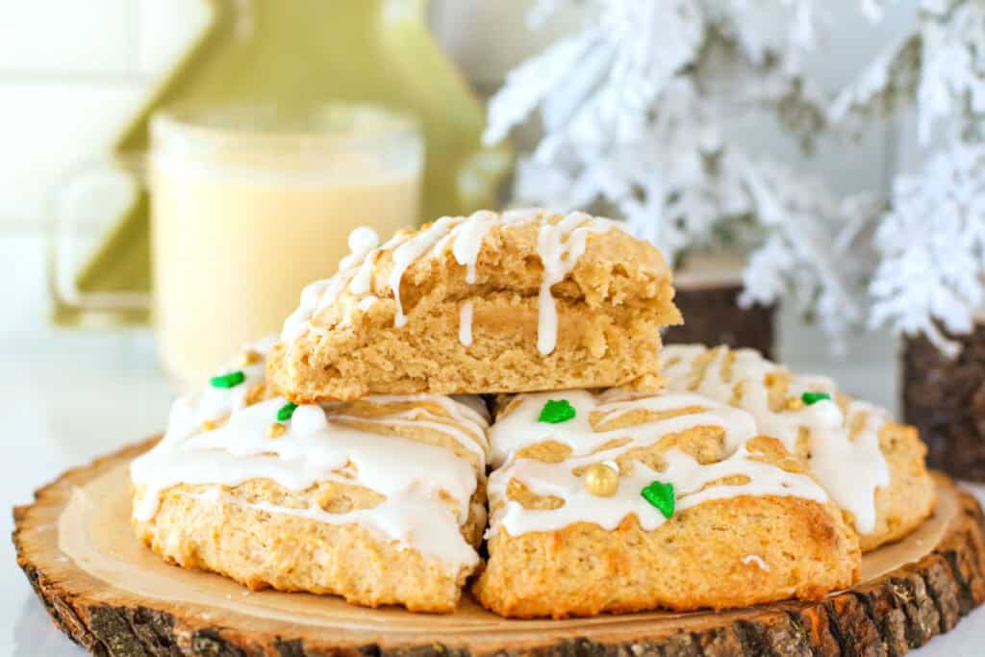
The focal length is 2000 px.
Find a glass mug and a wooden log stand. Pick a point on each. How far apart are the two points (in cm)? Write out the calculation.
Glass mug: at (251, 216), depth ≈ 63.9 cm
Wooden log stand: at (719, 307), depth ≈ 66.3 cm
Gap in the image plane ≈ 15.5 cm
Depth gap = 66.3 - 63.9 = 2.4 cm
Distance = sqrt(gap in the image plane^2 + depth gap^2) = sqrt(15.5^2 + 2.4^2) = 15.7 cm
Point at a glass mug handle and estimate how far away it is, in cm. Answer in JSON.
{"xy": [100, 244], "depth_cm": 73.2}
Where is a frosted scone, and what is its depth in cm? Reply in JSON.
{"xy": [480, 311], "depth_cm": 48.6}
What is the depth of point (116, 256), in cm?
73.4
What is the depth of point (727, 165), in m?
0.65
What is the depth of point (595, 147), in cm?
64.0
